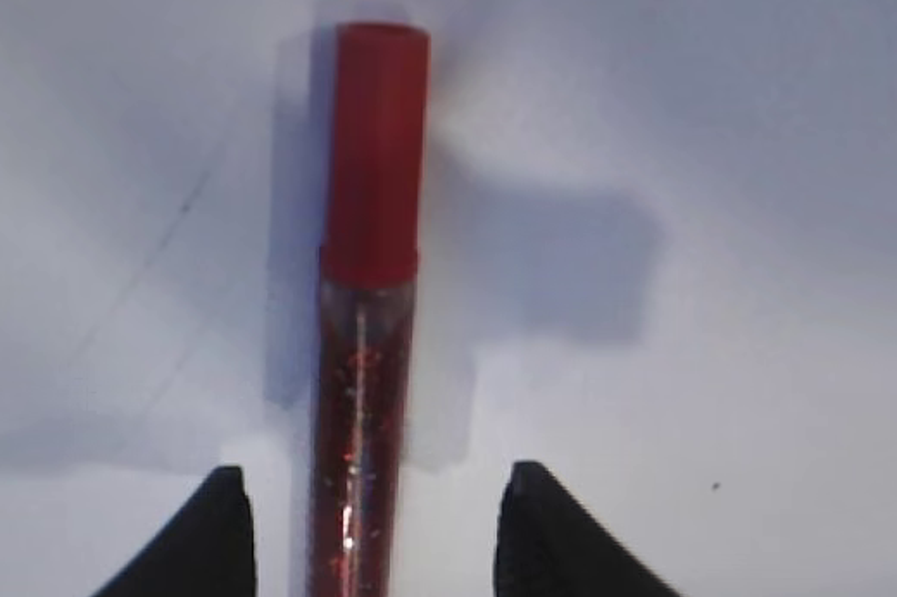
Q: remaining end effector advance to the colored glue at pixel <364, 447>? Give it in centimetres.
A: Projected onto the approach axis, the distance from the fingertips to the colored glue at pixel <364, 447> comes to 0.9 centimetres.
